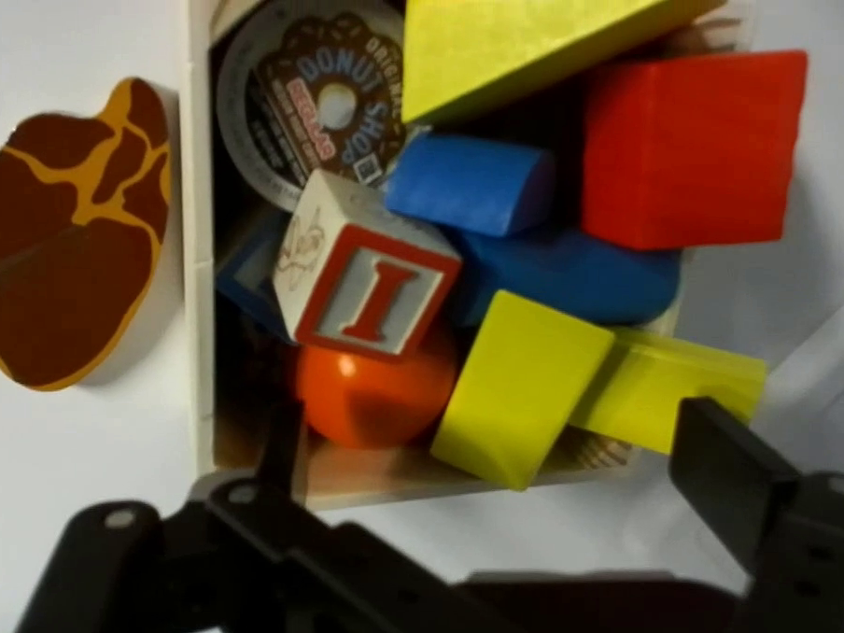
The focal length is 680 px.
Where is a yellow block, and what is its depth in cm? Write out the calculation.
Location: (667, 388)
Endpoints: (655, 451), (683, 340)
Apparent span = √((683 - 655)² + (451 - 340)²) = 114 px
Physical span ≈ 2.9 cm
Distance from the camera = focal length · physical span / apparent span = 680 · 2.9 / 114 = 17.3 cm
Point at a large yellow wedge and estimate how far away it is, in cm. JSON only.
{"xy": [510, 55], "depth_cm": 13.7}
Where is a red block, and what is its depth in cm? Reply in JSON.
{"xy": [692, 148], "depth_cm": 14.8}
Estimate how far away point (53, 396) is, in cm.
21.2
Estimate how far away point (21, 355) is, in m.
0.193
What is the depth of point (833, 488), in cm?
11.5
